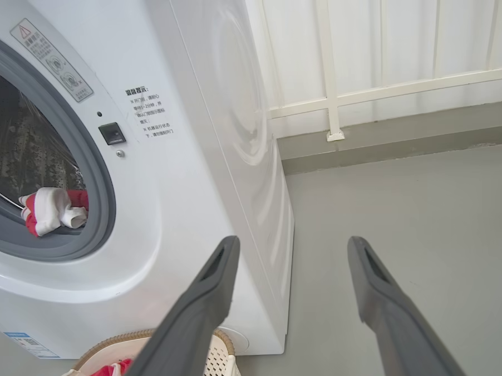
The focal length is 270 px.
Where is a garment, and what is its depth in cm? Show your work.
Location: (55, 206)
Edge pixels: (50, 187), (59, 226)
Size in pixels = √((59 − 50)² + (226 − 187)²) = 40 px
Real size ≈ 6.7 cm
Depth = focal length × real size / size in pixels = 270 × 6.7 / 40 = 45.2 cm
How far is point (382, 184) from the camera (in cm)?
91.1
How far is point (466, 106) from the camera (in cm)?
109.6
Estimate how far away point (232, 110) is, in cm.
38.2
